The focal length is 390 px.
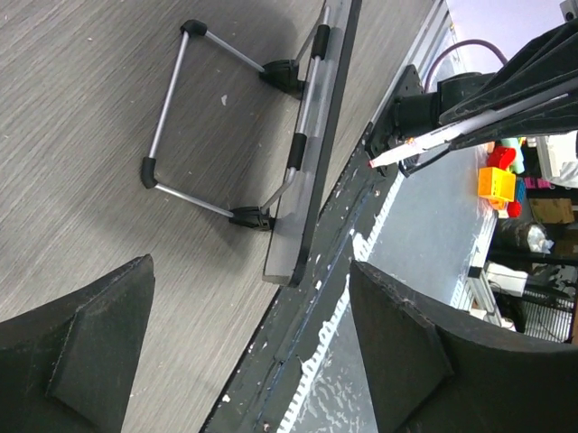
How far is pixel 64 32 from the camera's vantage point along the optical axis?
0.27m

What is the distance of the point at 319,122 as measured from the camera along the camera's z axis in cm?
23.3

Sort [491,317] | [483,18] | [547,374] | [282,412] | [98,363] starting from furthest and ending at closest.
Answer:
[491,317] > [483,18] > [282,412] > [98,363] > [547,374]

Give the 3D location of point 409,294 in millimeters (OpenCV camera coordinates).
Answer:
(32, 21, 108)

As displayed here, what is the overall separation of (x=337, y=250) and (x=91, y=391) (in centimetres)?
45.4

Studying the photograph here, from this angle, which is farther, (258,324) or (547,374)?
(258,324)

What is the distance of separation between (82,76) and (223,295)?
23.1 centimetres

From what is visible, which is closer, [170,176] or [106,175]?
[106,175]

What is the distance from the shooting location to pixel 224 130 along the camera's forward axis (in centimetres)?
38.0

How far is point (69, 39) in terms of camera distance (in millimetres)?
268

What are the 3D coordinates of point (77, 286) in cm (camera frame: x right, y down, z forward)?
(-15.9, 5.3, 28.0)

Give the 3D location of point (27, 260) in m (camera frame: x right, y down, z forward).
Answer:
(-0.181, 0.030, 0.253)

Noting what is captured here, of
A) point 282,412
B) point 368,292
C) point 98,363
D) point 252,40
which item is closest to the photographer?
point 98,363

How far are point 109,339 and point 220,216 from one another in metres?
0.28

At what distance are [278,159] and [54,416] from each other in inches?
15.07

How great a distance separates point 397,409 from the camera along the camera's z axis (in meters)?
0.10

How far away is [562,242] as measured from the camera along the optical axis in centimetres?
387.1

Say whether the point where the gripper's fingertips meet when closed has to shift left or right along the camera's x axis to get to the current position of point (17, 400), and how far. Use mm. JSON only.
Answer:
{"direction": "left", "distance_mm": 30}

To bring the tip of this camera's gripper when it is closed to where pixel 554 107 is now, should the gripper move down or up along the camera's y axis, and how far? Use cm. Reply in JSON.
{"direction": "up", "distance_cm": 7.5}

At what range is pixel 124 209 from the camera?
1.000 feet

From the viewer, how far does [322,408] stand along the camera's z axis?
1.692ft

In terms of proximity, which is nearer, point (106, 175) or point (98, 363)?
point (98, 363)

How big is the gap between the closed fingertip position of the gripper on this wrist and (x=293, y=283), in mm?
61

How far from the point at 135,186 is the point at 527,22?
77.3 centimetres

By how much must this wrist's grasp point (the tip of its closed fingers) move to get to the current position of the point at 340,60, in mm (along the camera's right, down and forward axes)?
(43, -102, 63)

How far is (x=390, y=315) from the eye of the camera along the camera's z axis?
106 millimetres

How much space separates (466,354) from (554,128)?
0.20 m
